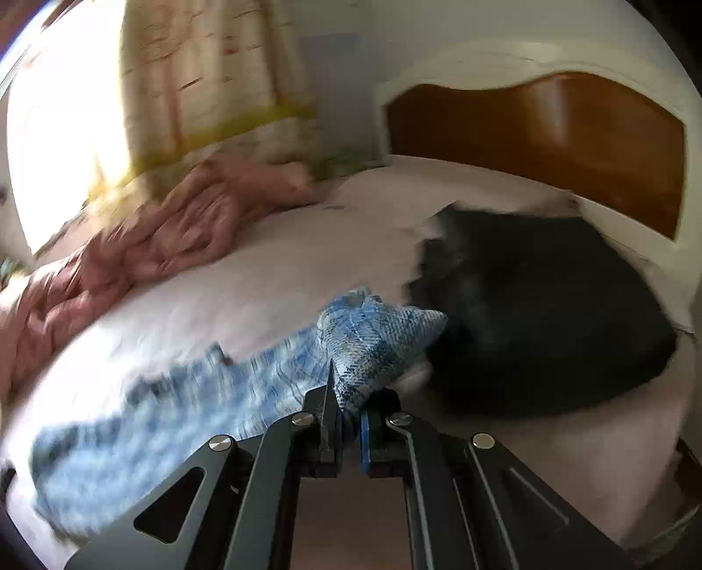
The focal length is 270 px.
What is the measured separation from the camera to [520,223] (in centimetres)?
25.8

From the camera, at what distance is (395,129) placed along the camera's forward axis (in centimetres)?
109.0

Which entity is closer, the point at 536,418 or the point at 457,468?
the point at 457,468

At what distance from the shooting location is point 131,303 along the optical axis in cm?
57.0

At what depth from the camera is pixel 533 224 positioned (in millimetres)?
252

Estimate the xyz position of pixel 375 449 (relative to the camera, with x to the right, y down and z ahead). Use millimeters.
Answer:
(8, 47, 72)

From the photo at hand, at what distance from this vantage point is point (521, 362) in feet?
0.57

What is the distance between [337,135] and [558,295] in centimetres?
132.8

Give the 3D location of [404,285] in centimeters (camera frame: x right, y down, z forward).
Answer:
(8.5, -1.3, 41.9)

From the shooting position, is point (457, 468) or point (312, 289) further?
point (312, 289)

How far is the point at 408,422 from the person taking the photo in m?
0.08

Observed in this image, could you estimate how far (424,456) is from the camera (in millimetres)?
62

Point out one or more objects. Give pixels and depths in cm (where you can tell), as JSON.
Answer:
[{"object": "bed", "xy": [272, 281], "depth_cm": 51.1}, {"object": "headboard", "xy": [549, 132], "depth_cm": 45.2}, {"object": "blue checked garment", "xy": [373, 342]}]

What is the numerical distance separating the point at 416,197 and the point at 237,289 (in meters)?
0.44

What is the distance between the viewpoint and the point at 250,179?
0.82m

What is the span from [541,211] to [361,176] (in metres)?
0.51

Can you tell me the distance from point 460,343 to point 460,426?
8.5 cm

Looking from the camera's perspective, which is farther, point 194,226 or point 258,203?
point 258,203
